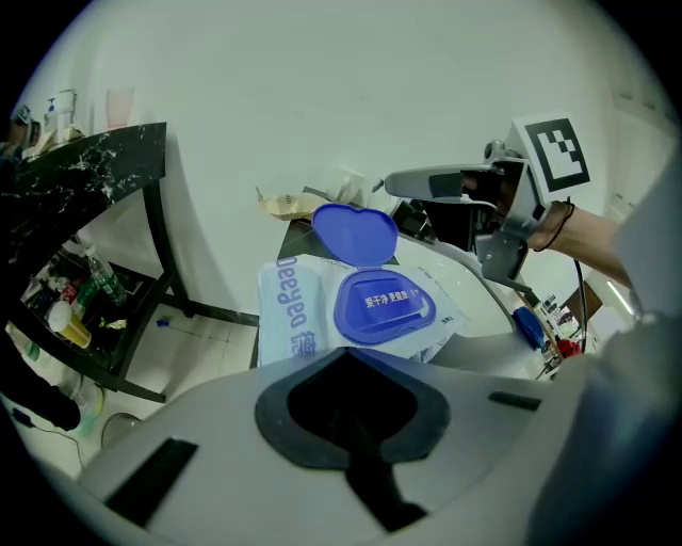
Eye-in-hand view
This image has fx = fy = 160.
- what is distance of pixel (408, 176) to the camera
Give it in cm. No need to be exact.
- Around 13 centimetres
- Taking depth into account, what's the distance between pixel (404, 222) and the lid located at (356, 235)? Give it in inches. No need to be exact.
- Around 12 inches
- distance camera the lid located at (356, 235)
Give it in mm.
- Around 177 millimetres
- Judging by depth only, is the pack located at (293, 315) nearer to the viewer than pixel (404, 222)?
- Yes
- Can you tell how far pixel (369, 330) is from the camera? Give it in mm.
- Around 106 millimetres
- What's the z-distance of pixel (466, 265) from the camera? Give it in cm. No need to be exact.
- Around 53 centimetres
